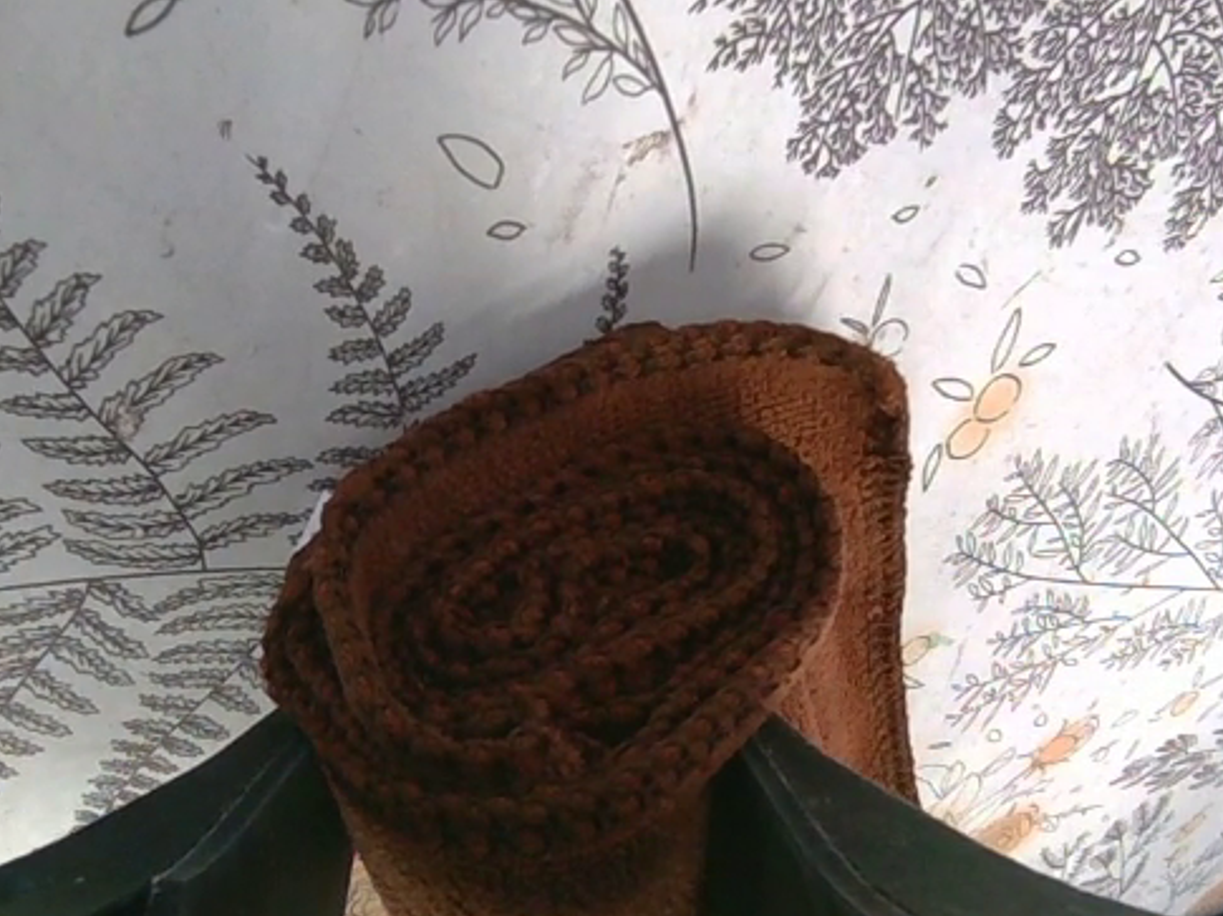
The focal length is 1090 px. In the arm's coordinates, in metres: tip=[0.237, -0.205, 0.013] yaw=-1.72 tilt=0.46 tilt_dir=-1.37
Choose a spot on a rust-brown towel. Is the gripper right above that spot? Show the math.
Rust-brown towel: pixel (596, 574)
Where the gripper would land: (525, 688)
Gap right in the picture ≈ 0.006 m
Gap up in the picture ≈ 0.024 m
Picture right, in the arm's axes = (cos(yaw), sin(yaw)) = (cos(-1.72), sin(-1.72)) = (-0.149, -0.989)
Picture up, in the arm's axes = (-sin(yaw), cos(yaw)) = (0.989, -0.149)
Move = gap right × picture right + gap up × picture up = 0.006 × (-0.149, -0.989) + 0.024 × (0.989, -0.149) = (0.023, -0.010) m
Target = tip + move = (0.237, -0.205) + (0.023, -0.010) = (0.260, -0.215) m
Distance to move = √(0.023² + (-0.010)²) = 0.025 m
Lined up (within 0.02 m)? 0.025 ≥ 0.02, so no
